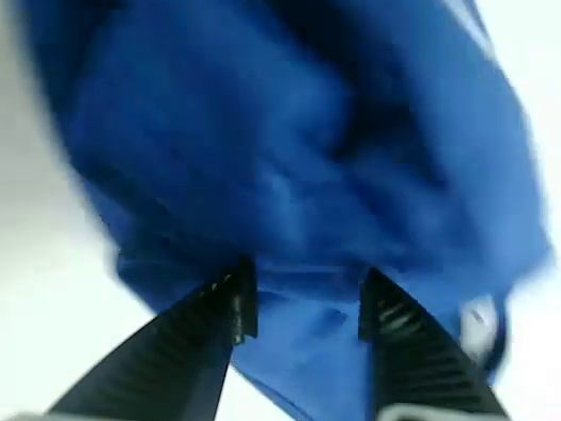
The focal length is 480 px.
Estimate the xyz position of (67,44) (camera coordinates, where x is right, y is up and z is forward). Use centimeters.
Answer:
(-5.5, 4.3, 12.6)

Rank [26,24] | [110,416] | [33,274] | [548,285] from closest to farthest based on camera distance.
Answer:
1. [110,416]
2. [26,24]
3. [33,274]
4. [548,285]

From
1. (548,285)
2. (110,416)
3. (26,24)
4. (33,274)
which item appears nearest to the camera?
(110,416)

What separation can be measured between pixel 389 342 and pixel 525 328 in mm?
115

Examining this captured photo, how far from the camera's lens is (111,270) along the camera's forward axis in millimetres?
156

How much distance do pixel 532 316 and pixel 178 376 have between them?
15.2 centimetres

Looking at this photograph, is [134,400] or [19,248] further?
[19,248]

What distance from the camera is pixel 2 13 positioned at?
0.134m

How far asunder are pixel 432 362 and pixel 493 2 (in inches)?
4.68

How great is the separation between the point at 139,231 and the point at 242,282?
0.036m

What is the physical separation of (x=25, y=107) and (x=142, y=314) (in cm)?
7.3

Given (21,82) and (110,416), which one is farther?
(21,82)

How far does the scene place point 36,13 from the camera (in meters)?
0.125

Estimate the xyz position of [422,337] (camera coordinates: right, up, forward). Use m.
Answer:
(0.030, -0.027, 0.103)

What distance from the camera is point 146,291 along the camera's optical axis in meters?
0.143

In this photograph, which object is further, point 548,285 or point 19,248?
point 548,285

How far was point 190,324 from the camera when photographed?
10.8 centimetres

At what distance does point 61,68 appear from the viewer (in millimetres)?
128

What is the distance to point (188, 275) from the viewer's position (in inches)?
5.57

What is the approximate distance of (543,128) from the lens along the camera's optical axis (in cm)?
16.8

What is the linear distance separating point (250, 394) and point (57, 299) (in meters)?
0.075

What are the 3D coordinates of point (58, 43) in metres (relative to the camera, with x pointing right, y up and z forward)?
(-0.058, 0.043, 0.126)

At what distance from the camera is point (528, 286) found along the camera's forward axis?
0.601 feet
